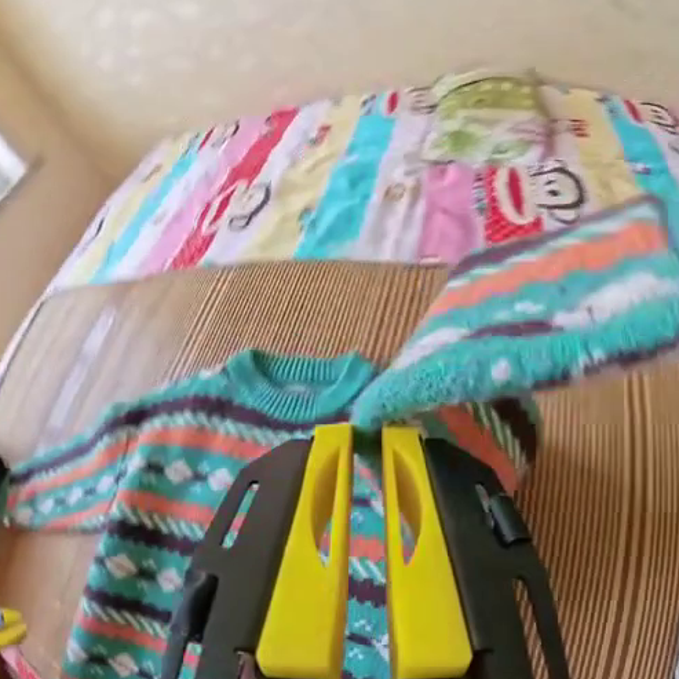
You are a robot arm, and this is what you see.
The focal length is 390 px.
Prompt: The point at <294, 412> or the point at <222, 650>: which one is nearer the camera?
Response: The point at <222, 650>.

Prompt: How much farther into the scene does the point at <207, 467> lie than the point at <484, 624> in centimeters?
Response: 30.3 centimeters.

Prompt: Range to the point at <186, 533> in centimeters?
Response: 31.9 centimeters.

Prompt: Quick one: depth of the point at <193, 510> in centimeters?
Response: 33.0 centimeters.

